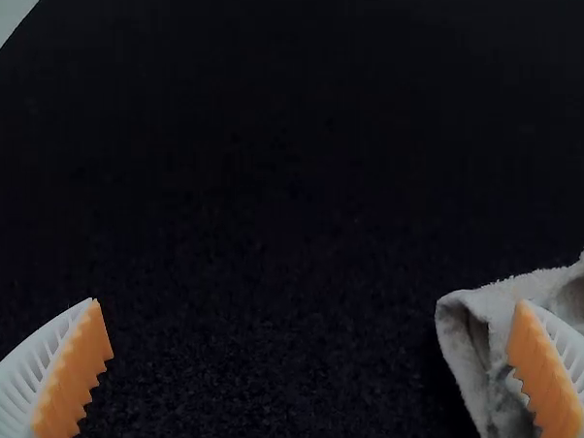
Between the towel @ (475,310) and the point at (473,377), what's the distance?
=> 2.5cm
Between the point at (245,262) and the point at (148,240), what's the distance?
=> 4.5cm
Between the point at (463,44) and the point at (140,389), what's the distance?
=> 37.0cm
Between the point at (398,35) and the point at (315,406), what's the distance?
=> 32.5cm
